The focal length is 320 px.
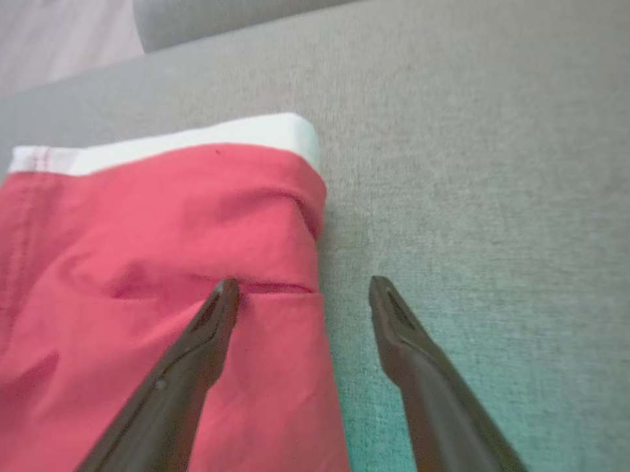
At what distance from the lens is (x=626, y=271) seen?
0.404ft

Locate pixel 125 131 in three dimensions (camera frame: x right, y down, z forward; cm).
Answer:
(-14.0, -7.7, 23.6)

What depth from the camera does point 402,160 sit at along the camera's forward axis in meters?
0.166

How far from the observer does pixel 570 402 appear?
0.109m

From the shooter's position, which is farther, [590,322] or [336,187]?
[336,187]

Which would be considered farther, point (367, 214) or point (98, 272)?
point (367, 214)

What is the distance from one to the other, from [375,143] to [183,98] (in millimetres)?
154

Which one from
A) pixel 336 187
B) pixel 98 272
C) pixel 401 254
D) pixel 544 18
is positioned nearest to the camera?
pixel 98 272

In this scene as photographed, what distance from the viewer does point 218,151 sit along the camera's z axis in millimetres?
124

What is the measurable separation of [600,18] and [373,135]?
145 mm

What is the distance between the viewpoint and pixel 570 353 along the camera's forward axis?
4.55 inches

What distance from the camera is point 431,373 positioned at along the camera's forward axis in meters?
0.071

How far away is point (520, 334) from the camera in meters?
0.121

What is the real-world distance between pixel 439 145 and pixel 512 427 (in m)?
0.125

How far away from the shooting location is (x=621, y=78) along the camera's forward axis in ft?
0.532

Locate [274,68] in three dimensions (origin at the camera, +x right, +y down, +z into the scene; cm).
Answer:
(-2.8, -11.5, 22.9)

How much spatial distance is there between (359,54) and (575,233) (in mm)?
159

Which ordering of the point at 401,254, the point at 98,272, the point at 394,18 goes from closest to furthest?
the point at 98,272
the point at 401,254
the point at 394,18

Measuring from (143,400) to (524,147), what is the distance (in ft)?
0.581

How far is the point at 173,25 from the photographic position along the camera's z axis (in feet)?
1.394

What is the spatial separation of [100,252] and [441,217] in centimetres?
14.3

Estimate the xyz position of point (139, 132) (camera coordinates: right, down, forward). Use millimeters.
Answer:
(-126, -74, 230)

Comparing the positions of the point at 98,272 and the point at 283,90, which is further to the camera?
the point at 283,90
